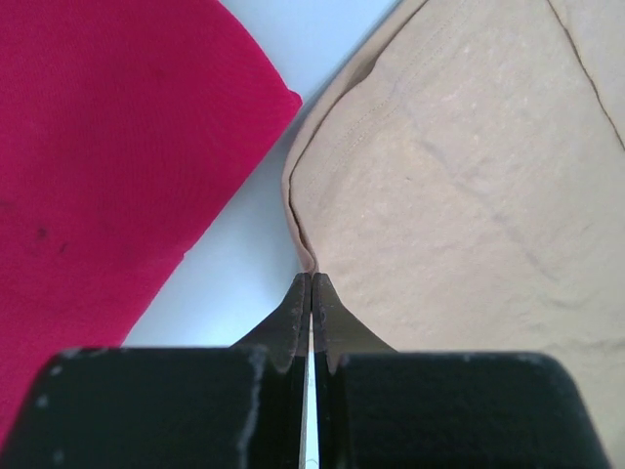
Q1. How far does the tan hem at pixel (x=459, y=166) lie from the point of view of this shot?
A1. Somewhere near 8.7 inches.

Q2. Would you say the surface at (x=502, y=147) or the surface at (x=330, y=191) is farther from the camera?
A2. I think the surface at (x=502, y=147).

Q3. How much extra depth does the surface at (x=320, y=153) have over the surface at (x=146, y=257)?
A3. 1.1 inches farther.

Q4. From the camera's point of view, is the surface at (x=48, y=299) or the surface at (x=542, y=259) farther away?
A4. Probably the surface at (x=542, y=259).

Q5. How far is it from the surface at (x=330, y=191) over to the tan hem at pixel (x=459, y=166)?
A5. It's about 3.2 inches.

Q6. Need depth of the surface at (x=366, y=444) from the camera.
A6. Depth: 1.2 inches.

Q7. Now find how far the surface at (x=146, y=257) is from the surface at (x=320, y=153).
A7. I get 3.6 inches.

